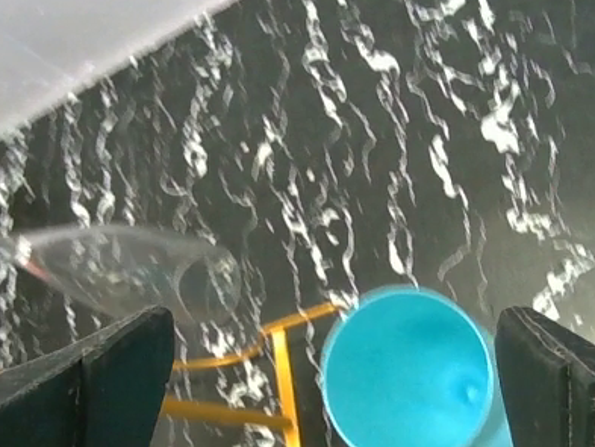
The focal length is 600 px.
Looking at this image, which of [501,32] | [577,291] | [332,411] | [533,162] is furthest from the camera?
[501,32]

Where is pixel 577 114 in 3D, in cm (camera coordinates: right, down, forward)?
(20.9, -8.2, 42.7)

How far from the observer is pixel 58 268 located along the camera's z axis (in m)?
0.666

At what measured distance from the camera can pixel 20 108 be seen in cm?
83.2

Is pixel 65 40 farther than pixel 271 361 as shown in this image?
Yes

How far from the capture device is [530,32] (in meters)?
0.470

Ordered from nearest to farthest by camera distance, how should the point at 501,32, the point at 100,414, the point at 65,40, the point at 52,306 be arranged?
1. the point at 100,414
2. the point at 501,32
3. the point at 52,306
4. the point at 65,40

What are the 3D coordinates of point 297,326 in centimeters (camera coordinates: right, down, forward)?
(0.1, 8.7, 50.2)

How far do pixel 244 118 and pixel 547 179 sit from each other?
31.3cm

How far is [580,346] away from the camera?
0.105m

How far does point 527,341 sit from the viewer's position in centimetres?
11.9

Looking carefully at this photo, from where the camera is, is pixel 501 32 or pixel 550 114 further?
pixel 501 32

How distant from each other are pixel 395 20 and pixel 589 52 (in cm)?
18.2

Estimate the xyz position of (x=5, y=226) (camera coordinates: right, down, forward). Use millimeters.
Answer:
(-361, 5, 785)

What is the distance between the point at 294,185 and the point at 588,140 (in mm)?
255

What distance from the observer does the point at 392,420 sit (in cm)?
30.8

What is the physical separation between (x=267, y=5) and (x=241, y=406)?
414 millimetres

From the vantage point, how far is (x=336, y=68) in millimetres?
570

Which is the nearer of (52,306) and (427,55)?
(427,55)

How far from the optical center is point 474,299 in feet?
1.397

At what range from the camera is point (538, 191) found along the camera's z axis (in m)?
0.425

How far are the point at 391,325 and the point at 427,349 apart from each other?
44 millimetres

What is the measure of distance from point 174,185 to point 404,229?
27.2 centimetres
